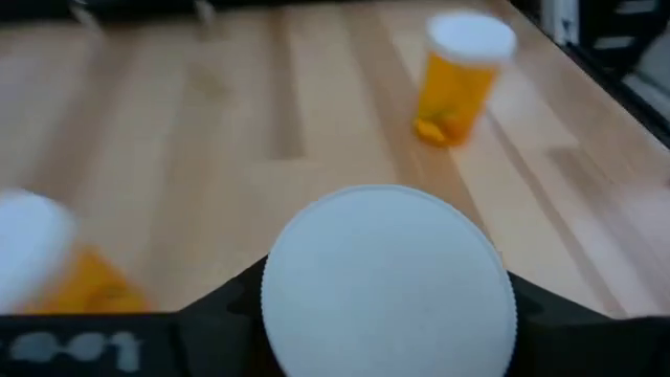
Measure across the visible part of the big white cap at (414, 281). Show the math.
Actual size ≈ 4.6 cm
Endpoints: (263, 281), (509, 281)
Apparent size = 509 - 263 = 246 px
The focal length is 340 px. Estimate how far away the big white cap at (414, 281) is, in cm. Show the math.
Depth = focal length · actual size / apparent size = 340 · 4.6 / 246 = 6.4 cm
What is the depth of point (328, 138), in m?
0.23
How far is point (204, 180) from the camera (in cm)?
20.5
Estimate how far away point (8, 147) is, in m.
0.22
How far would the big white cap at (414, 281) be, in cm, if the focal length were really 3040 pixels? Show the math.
Depth = focal length · actual size / apparent size = 3040 · 4.6 / 246 = 56.8 cm
